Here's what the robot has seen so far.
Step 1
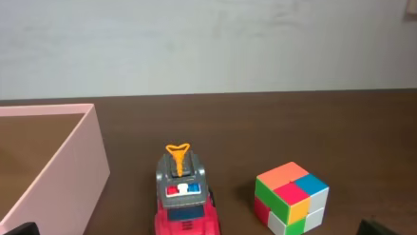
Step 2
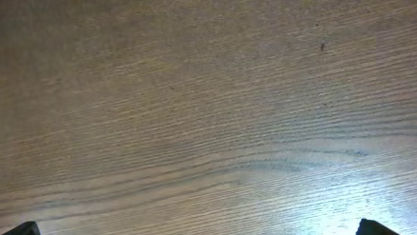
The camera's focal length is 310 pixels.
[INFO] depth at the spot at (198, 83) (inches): 8.7
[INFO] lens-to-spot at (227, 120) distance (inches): 8.9
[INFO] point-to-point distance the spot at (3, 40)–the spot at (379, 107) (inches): 10.8
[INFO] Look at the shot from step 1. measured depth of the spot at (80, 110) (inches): 14.1
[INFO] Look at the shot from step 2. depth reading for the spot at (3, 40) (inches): 8.3
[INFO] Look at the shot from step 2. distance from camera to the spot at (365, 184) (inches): 9.3
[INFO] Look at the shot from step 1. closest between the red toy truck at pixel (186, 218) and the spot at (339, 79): red toy truck at pixel (186, 218)
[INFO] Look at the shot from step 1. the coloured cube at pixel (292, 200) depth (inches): 11.0
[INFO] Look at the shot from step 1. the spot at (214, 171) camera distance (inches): 15.7
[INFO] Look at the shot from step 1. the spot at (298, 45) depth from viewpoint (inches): 23.1
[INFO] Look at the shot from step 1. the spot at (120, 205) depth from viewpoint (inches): 13.7
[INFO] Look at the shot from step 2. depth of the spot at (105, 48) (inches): 8.5
